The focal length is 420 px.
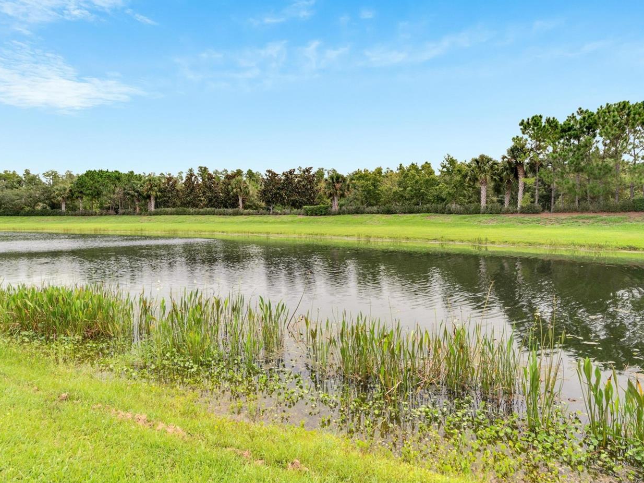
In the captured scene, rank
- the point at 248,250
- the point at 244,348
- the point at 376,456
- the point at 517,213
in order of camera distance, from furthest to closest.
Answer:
the point at 517,213
the point at 248,250
the point at 244,348
the point at 376,456

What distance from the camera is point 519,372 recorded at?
9.20m

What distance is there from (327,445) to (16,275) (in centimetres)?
2577

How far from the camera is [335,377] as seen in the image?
31.7 feet

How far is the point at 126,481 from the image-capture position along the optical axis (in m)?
4.90

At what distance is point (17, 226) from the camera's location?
79371mm

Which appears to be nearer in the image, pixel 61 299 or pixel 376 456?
pixel 376 456

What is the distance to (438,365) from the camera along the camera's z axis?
9.02 meters

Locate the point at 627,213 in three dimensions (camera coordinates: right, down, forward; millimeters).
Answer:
(39570, -3633, 50858)

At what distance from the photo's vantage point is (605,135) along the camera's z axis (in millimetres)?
57635

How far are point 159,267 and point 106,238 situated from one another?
31.3 meters

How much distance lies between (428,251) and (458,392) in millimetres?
27821

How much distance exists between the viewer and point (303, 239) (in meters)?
50.5

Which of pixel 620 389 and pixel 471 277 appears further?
pixel 471 277

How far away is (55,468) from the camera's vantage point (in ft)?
16.5

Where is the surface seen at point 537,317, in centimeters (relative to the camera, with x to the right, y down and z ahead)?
(780, 277, 1459)

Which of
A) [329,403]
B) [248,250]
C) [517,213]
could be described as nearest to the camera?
[329,403]

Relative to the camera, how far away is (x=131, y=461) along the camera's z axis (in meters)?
5.33

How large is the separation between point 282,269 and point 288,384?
17780mm

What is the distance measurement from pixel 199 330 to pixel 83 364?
8.46 feet

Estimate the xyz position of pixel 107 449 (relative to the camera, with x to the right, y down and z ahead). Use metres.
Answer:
(-2.66, 2.59, 5.52)

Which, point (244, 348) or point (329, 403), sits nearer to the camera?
point (329, 403)

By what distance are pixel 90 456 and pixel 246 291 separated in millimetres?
14643
